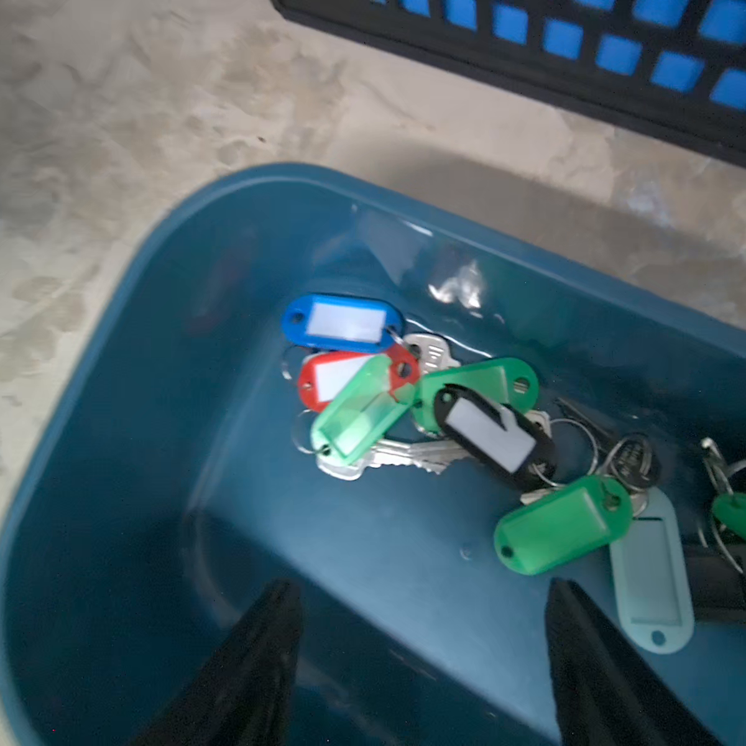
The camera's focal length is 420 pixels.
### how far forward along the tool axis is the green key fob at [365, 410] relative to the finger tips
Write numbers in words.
Eight centimetres

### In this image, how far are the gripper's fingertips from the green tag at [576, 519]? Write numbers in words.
Seven centimetres

